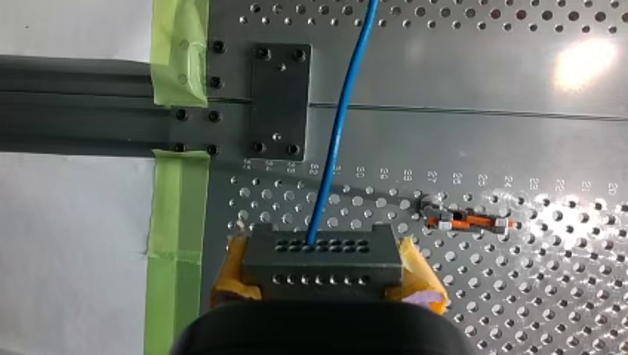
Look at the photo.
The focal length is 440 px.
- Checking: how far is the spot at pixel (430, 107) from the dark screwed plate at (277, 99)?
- 0.129 m.
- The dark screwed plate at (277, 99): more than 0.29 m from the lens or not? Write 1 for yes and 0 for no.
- 1
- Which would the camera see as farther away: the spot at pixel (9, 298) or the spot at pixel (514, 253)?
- The spot at pixel (9, 298).
